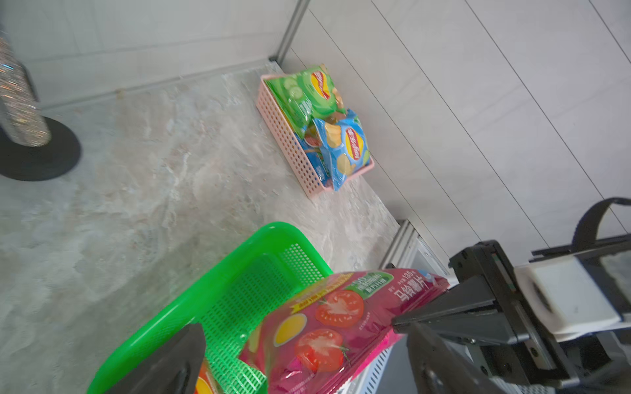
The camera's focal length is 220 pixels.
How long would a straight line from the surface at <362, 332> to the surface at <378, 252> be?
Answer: 55.8 centimeters.
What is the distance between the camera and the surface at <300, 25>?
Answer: 69.7 centimeters.
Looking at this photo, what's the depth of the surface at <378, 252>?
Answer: 69.1 centimeters.
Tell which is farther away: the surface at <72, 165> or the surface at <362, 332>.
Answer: The surface at <72, 165>.
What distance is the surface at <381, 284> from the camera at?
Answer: 20.0 centimeters.
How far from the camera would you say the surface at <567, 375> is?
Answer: 14.7 centimeters.
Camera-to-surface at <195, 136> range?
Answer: 51.1 centimeters.
